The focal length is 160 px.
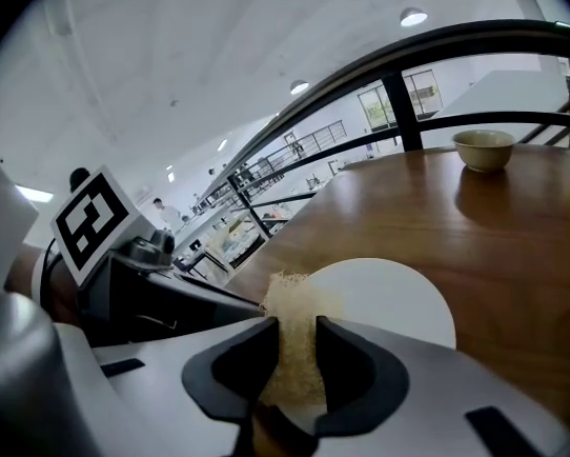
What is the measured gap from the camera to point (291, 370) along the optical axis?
9.1cm

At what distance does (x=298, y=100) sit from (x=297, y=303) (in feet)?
2.227

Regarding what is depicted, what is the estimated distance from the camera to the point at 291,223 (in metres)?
0.361

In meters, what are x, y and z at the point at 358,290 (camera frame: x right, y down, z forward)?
(0.073, 0.061, 0.142)

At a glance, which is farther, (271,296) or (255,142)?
(255,142)

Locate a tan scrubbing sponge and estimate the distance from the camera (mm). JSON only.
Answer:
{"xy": [294, 321], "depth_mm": 102}

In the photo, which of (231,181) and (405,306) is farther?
(231,181)

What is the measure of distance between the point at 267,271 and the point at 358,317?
0.559 feet

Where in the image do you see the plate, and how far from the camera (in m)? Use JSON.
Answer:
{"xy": [388, 290], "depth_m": 0.124}

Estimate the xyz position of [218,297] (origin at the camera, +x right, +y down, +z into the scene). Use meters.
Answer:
(-0.054, 0.054, 0.117)

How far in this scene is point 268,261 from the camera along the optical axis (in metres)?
0.286

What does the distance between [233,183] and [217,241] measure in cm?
62.9

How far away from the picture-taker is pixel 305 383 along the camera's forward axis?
8.8 cm

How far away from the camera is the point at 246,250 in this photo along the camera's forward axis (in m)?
1.264

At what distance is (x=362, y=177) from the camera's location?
35.9cm

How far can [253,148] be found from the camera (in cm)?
89.6

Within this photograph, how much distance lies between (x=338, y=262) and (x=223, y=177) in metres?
1.575

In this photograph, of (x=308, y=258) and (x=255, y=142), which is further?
(x=255, y=142)

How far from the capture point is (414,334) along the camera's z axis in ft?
0.269
